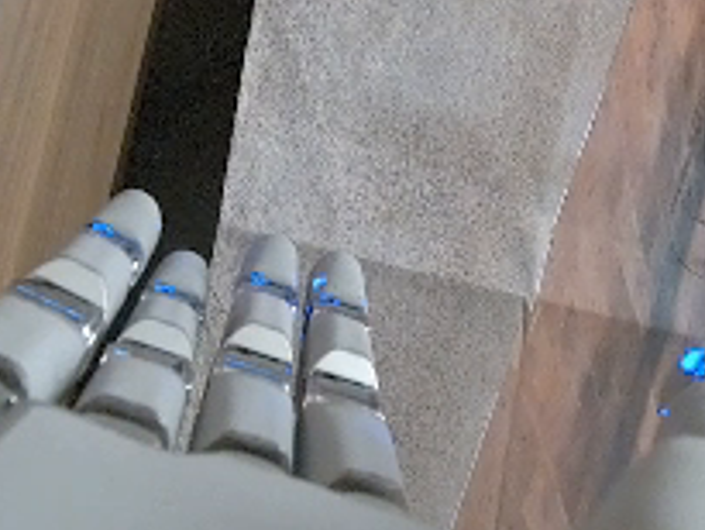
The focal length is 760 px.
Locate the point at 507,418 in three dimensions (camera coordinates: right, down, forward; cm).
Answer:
(9.5, 8.7, 46.1)

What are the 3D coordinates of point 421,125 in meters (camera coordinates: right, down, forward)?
(0.042, -0.078, 0.458)

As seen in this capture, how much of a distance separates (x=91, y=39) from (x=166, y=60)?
0.393 ft

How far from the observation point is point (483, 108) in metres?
0.463

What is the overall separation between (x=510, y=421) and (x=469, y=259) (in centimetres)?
9.5

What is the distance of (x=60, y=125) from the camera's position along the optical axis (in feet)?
1.091

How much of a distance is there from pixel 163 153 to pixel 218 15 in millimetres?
84

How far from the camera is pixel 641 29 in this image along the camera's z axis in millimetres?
477

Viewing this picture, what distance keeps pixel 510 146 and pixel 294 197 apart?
13.6 centimetres

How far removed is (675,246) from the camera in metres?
0.477

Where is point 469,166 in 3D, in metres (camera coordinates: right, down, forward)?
(0.072, -0.055, 0.462)

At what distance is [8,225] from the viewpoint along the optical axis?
0.300 m

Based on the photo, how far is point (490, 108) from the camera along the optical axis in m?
0.464

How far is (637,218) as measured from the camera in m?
0.474

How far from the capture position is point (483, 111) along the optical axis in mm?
463

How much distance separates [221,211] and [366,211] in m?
0.085

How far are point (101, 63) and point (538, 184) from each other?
257 mm

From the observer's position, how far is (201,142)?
463mm
